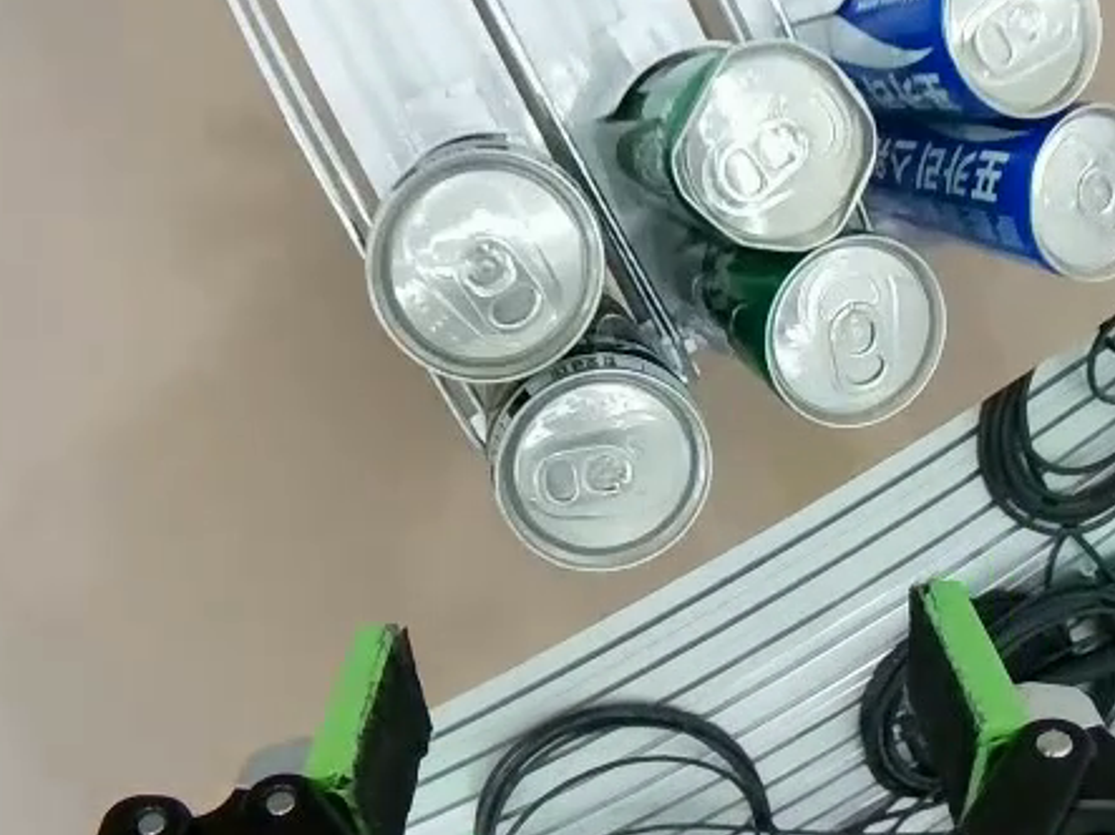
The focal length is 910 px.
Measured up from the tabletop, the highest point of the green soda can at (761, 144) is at 14 cm.
